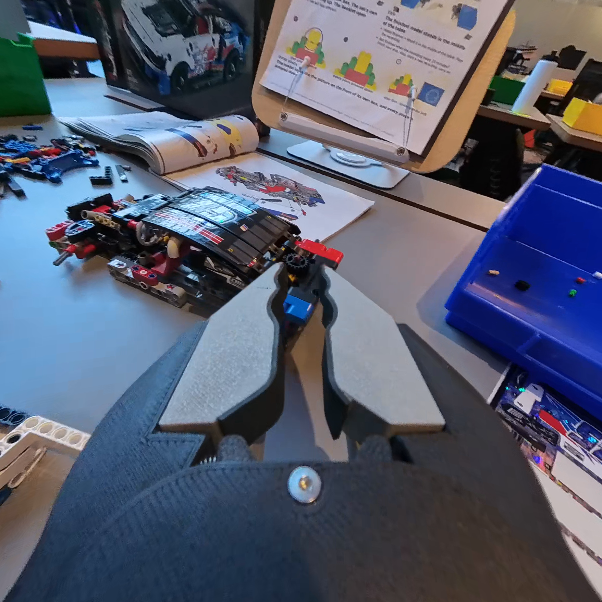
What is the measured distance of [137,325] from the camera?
0.211 metres

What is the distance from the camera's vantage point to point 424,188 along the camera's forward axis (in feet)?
1.693

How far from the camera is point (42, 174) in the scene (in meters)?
0.332

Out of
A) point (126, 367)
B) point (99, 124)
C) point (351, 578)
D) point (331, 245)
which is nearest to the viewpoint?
point (351, 578)

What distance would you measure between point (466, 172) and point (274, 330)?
2157 millimetres

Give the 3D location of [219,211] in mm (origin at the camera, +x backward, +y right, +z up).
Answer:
(-211, -62, 68)

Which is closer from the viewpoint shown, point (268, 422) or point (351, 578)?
point (351, 578)

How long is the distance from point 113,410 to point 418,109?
49.8 centimetres

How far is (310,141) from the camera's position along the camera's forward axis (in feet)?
1.976

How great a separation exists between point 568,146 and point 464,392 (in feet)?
6.711

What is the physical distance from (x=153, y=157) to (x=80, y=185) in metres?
0.093

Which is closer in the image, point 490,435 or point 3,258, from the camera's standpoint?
point 490,435

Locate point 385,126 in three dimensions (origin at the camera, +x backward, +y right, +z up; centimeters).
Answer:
(-40.5, 12.7, 26.1)

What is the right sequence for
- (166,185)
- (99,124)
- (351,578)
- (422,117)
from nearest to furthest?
1. (351,578)
2. (166,185)
3. (422,117)
4. (99,124)

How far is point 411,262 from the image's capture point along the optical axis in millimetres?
330

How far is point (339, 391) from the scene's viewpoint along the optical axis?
0.072m

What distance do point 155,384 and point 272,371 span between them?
0.031 m

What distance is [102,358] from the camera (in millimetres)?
189

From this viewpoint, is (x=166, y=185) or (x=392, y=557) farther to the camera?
(x=166, y=185)

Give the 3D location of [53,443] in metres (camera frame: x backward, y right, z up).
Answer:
(-0.135, -0.118, -0.068)

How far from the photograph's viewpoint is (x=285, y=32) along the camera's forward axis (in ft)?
1.376

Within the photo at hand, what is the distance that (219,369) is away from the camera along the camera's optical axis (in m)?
0.078

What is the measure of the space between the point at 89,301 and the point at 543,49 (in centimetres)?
669.8
